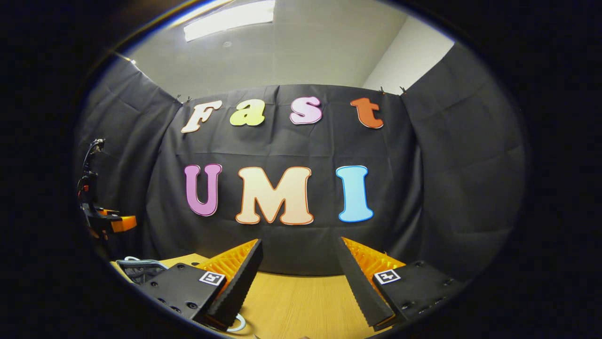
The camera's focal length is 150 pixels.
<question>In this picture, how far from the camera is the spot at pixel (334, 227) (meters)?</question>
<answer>0.640 meters</answer>
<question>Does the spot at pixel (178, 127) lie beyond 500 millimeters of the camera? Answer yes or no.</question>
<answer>yes</answer>
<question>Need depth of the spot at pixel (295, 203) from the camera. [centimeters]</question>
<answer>68.2 centimeters</answer>
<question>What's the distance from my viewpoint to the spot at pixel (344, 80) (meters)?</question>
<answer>2.042 meters</answer>
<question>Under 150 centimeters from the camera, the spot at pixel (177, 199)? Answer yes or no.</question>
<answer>yes</answer>
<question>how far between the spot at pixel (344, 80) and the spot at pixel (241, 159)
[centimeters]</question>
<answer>241.0 centimeters</answer>
